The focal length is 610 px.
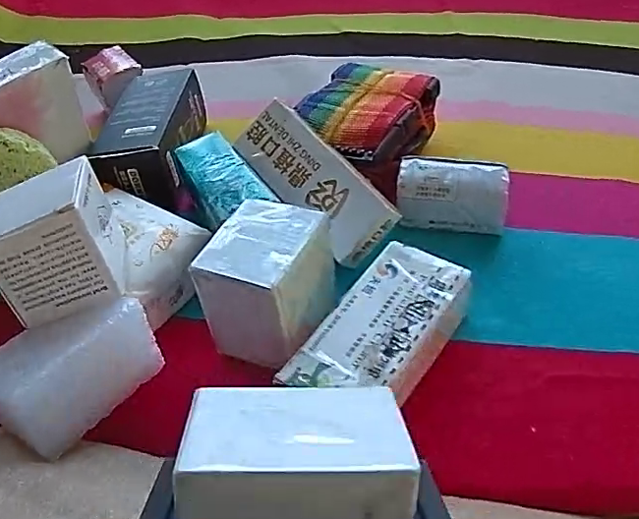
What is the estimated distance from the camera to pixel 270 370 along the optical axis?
21.4 centimetres

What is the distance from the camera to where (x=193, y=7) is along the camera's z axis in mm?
493

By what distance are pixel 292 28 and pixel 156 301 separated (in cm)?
29.6

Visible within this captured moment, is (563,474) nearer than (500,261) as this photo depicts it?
Yes

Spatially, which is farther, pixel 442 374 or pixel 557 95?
pixel 557 95

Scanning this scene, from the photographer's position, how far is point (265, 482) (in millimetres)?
89

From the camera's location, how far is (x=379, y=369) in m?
0.182

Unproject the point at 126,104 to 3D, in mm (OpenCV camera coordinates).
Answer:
(-100, -83, 299)

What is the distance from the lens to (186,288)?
239 millimetres

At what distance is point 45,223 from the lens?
0.592 ft

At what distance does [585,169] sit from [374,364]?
0.568 feet

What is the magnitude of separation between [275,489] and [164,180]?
21.0 cm

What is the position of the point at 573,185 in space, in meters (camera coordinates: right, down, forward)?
(0.123, -0.038, 0.275)

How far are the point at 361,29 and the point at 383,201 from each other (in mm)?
247

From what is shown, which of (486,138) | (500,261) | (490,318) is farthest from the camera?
(486,138)

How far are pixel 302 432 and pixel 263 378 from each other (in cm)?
11.4

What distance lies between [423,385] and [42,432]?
0.419 feet

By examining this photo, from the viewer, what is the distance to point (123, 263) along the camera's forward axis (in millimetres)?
217

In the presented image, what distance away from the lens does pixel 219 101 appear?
371mm

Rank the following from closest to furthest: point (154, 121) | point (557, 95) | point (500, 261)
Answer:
point (500, 261) < point (154, 121) < point (557, 95)

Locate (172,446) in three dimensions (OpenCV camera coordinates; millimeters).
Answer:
(-50, 64, 196)

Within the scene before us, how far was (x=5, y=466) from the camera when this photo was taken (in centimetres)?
16.1

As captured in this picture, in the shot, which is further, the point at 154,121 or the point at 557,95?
the point at 557,95
